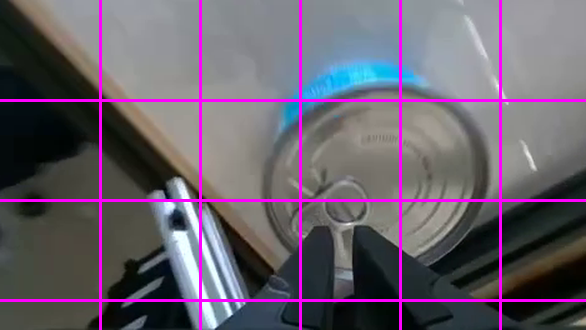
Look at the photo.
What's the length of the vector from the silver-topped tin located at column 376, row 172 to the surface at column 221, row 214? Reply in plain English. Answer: roughly 83 mm
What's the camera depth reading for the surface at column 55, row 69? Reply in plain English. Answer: Maybe 166 mm.
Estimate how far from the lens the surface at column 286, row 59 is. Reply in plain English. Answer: Around 161 mm.
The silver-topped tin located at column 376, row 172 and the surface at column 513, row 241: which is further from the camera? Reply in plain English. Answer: the surface at column 513, row 241
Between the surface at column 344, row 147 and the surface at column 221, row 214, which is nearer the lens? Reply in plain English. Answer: The surface at column 344, row 147 is nearer the lens.
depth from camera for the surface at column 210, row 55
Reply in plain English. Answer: I'd say 161 mm.
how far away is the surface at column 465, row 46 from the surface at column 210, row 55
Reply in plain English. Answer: 99 mm
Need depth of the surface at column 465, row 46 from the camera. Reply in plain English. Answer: It's 156 mm away.
